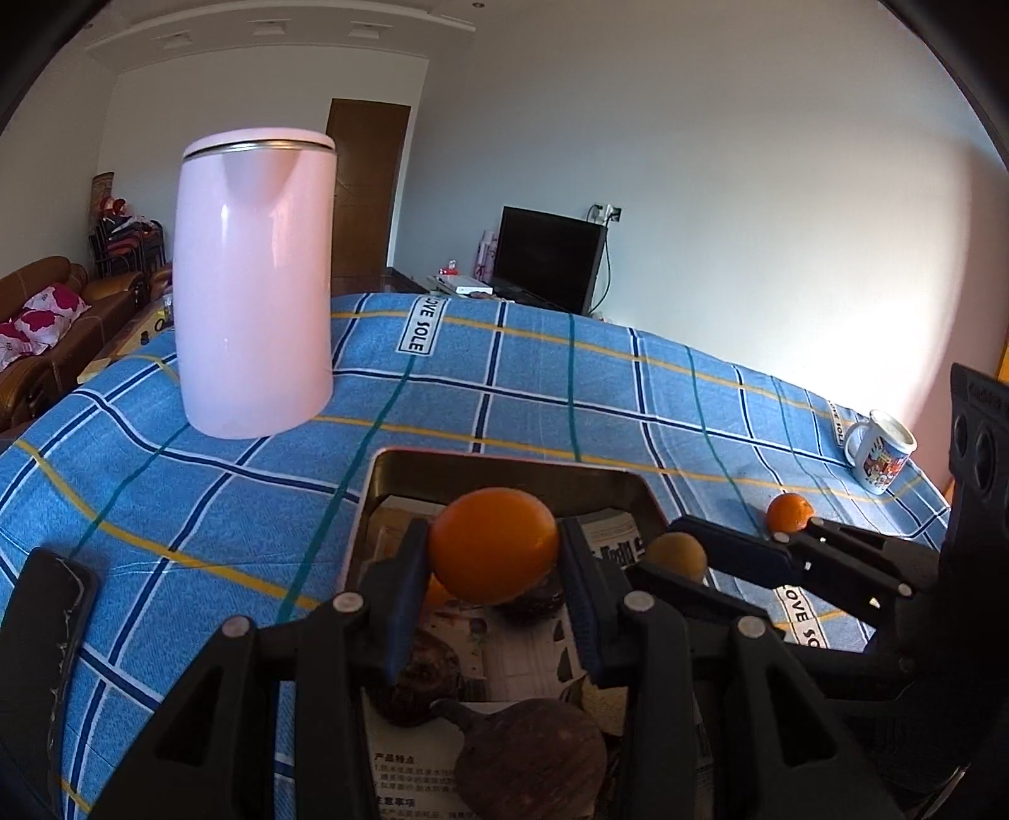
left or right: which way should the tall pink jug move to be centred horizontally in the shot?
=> Right
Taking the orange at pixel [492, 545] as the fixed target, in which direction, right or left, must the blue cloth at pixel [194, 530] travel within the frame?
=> Right
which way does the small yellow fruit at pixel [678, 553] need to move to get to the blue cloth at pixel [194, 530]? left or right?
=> Left
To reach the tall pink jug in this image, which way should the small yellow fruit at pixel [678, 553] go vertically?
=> Up
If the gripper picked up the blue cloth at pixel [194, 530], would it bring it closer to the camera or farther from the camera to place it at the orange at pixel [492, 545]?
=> Closer
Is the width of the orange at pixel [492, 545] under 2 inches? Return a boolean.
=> True
